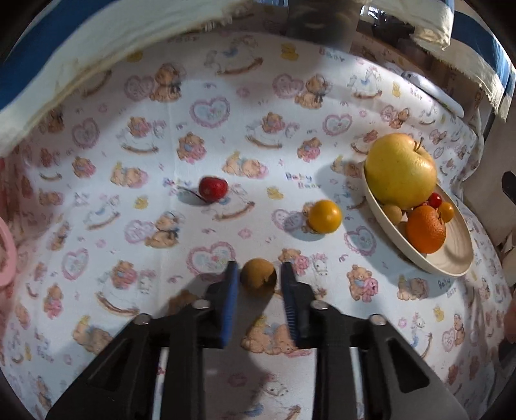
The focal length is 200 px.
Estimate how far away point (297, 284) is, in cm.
9.5
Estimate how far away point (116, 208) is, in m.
0.161
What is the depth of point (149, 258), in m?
0.133
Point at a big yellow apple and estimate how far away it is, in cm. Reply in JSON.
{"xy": [400, 169], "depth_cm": 14.9}
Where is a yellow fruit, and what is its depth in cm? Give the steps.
Location: (325, 215)
Edges: (325, 200), (325, 233)
Size in pixels = 233 - 200 = 33 px
True size ≈ 2.7 cm
Depth = focal length * true size / size in pixels = 200 * 2.7 / 33 = 16.4 cm
